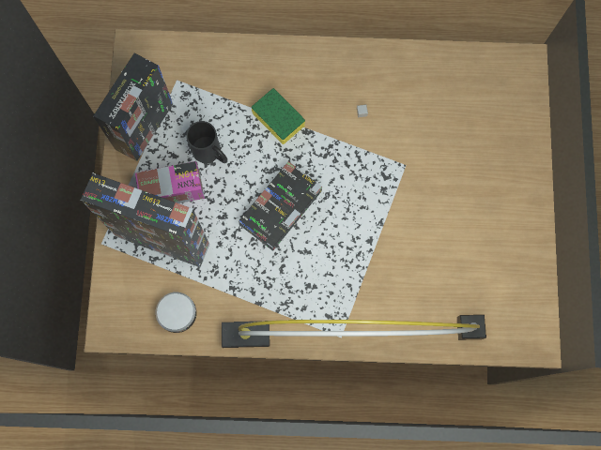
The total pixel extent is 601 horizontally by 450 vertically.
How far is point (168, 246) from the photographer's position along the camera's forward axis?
1600 mm

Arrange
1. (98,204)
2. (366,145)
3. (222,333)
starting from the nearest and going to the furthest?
(98,204) < (222,333) < (366,145)

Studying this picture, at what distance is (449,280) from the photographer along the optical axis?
5.706 feet

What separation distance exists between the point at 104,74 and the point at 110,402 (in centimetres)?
103.7

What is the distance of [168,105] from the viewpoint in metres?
1.801

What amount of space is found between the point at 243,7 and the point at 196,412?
130.9 cm

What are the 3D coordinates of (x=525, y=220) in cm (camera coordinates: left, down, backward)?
(-50.5, -0.9, -177.4)

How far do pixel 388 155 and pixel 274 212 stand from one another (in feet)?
0.982

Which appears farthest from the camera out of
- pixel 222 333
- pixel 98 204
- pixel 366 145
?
pixel 366 145

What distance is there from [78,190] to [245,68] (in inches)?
28.90

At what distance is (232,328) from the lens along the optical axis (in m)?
1.676

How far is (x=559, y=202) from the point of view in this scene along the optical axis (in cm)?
174.8

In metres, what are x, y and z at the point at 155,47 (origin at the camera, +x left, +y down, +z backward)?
(0.342, -0.419, -1.862)

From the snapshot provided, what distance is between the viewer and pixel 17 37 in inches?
69.57

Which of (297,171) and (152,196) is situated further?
(297,171)

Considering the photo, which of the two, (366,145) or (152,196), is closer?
(152,196)

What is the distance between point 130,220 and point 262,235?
1.120 ft

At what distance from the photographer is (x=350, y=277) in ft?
5.695

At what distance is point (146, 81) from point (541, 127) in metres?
0.898

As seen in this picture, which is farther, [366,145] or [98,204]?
[366,145]

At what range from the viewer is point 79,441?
227.9cm

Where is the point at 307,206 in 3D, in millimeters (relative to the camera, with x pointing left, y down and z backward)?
(-16, -41, -1749)

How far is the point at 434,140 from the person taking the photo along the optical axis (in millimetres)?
1816
